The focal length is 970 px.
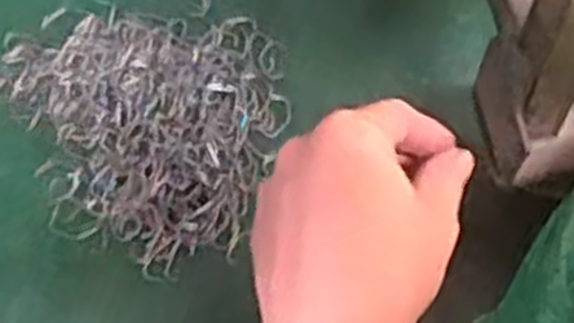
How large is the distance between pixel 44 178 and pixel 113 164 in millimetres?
46

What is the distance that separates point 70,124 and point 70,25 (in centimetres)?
8.4

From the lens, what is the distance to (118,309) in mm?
617

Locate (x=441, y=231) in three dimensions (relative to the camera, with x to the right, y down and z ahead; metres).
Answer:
(0.055, 0.025, 0.340)

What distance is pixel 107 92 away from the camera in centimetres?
66.4

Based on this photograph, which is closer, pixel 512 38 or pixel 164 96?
pixel 512 38

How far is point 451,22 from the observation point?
0.710m

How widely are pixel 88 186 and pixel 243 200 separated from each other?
102 mm

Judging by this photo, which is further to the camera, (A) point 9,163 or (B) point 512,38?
(A) point 9,163

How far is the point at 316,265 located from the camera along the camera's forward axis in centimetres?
32.3

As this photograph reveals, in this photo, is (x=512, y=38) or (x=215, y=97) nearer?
(x=512, y=38)

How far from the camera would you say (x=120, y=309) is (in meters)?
0.617

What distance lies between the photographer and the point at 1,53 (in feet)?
2.249

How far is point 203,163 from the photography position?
0.642 m

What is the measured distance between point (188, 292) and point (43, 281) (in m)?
0.092

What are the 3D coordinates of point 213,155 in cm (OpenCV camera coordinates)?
(-4.8, -0.3, 64.5)

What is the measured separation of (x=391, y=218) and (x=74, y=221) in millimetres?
354

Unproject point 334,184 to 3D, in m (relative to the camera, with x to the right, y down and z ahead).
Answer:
(0.016, 0.008, 0.329)

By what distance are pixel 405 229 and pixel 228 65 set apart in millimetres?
364

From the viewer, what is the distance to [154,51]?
0.678 metres

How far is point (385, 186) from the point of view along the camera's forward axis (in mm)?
334
